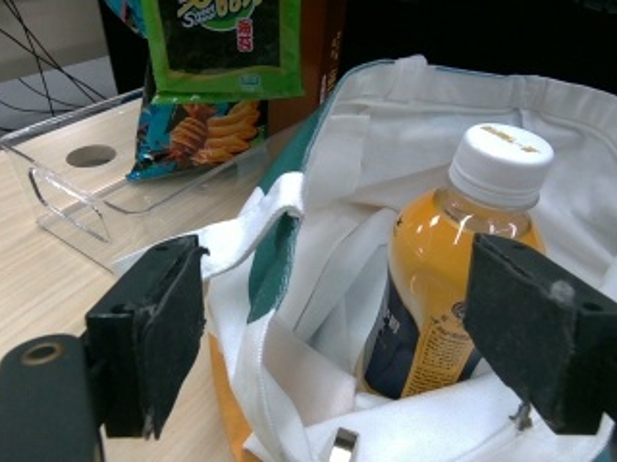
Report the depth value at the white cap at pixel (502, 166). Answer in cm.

13.3 centimeters

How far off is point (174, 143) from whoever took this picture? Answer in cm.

37.0 centimeters

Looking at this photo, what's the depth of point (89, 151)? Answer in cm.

44.9 centimeters

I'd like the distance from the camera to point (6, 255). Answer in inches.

12.4 inches

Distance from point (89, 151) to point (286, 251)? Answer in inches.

14.9 inches

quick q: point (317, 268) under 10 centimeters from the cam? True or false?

False

